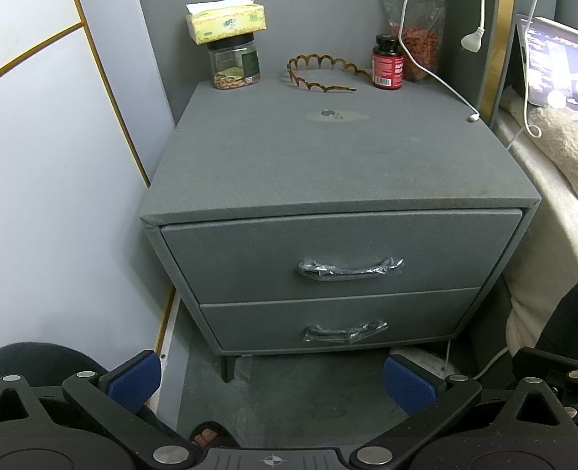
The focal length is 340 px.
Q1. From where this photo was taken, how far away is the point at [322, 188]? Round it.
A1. 0.43 m

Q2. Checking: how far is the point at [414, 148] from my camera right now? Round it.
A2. 0.49 m

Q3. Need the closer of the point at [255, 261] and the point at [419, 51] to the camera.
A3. the point at [255, 261]

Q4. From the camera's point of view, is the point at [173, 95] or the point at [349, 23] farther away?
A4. the point at [173, 95]

